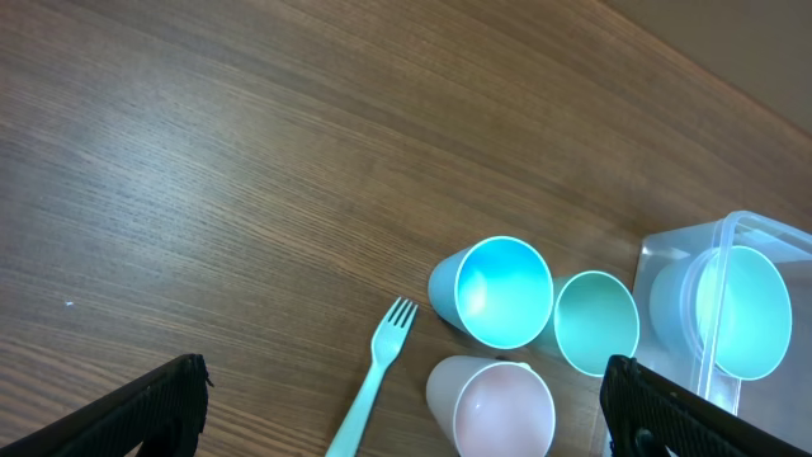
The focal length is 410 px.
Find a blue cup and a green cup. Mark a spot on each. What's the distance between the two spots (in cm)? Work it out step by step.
Blue cup: at (491, 281), depth ≈ 35.2 cm
Green cup: at (590, 331), depth ≈ 33.4 cm
Gap across the image ≈ 8.7 cm
Depth gap = 35.2 - 33.4 = 1.8 cm
Distance = √(gap across the image² + depth gap²) = √(8.7² + 1.8²) = 8.9 cm
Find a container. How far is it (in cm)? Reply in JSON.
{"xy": [680, 279], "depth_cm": 35.8}
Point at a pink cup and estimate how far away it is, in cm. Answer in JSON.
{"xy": [489, 397], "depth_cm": 29.2}
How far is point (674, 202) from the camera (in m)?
0.445
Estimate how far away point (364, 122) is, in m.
0.356
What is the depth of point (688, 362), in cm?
31.9
